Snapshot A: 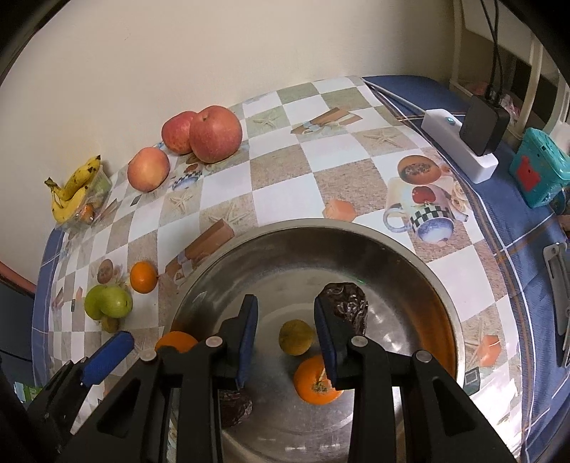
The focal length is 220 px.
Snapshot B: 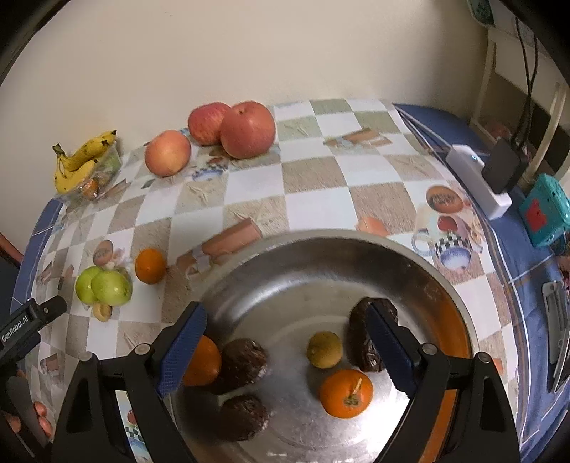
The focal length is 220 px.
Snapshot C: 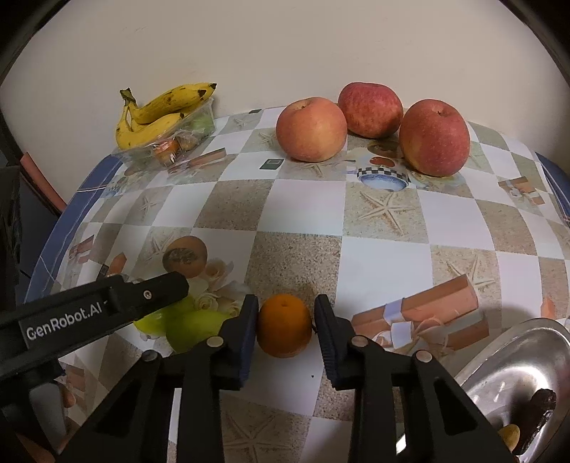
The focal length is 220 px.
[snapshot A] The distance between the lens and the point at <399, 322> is 14.6 cm.
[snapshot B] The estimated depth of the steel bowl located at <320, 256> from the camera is 17.3 cm.
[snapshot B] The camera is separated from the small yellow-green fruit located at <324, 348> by 13.4 cm.
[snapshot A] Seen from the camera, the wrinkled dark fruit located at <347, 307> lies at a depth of 13.6 cm.
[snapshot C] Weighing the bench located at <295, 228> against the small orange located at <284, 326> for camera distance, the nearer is the small orange.
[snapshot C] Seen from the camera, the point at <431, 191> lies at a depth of 16.2 cm.
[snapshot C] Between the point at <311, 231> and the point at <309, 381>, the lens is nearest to the point at <309, 381>.
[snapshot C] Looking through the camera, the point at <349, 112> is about 20.3 cm away.
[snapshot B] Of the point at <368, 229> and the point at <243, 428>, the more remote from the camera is the point at <368, 229>.
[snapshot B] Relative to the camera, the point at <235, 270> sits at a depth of 16.4 cm.
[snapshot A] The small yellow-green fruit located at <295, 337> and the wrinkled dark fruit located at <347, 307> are 4.2 cm apart.
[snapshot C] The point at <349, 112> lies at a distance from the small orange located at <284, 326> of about 22.6 cm.
